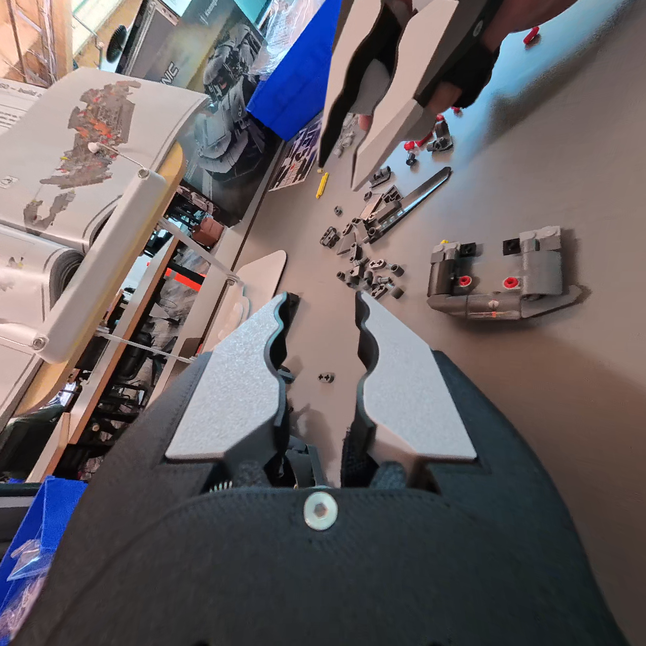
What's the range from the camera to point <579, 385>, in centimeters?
11.6 centimeters
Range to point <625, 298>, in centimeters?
11.7 centimeters
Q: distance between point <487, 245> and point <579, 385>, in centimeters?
9.5 centimeters
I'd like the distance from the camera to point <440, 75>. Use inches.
5.9 inches
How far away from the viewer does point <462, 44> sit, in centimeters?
13.8 centimeters
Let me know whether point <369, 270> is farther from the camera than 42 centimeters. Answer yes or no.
no
